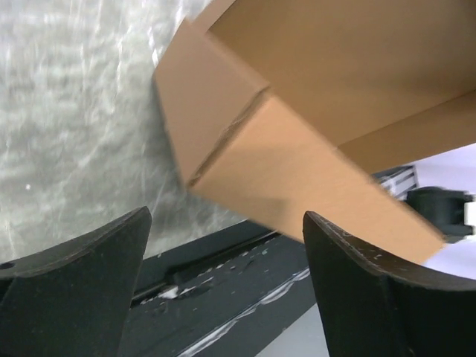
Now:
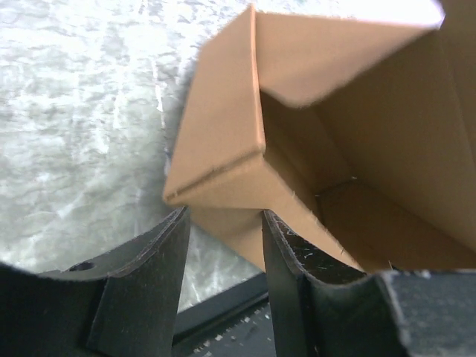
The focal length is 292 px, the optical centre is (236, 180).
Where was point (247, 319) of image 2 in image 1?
[245, 253]
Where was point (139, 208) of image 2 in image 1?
[145, 159]
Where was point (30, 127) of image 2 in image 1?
[49, 94]
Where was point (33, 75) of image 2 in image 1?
[46, 49]
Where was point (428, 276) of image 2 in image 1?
on the gripper
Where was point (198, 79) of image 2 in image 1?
hidden
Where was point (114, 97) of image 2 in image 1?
[116, 64]
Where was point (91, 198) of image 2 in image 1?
[104, 151]
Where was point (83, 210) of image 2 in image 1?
[98, 161]
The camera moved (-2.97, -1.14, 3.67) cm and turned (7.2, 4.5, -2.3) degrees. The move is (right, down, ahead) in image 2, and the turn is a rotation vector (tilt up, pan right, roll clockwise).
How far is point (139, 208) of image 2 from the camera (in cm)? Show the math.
In image 1: (145, 159)
Lens distortion: small
Without the rotation = (145, 159) rotated by (-7.2, -4.5, 2.3) degrees = (120, 191)
Disparity in x = 120 - 139 = -19 px
Pixels from centre = 120 - 236 = -116 px
Depth = (focal length · move right - pixels from centre · move ahead) / disparity = (292 · (-2.97) - (-116) · 3.67) / (-19) = (-867.24 - (-425.72)) / (-19) = -441.52 / (-19) = 23.2 cm
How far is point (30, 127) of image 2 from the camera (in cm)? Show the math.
In image 1: (49, 94)
Lens distortion: small
Without the rotation = (49, 94) rotated by (-7.2, -4.5, 2.3) degrees = (24, 121)
Disparity in x = 24 - 30 = -6 px, too small to triangulate
Depth ≈ 17.8 cm
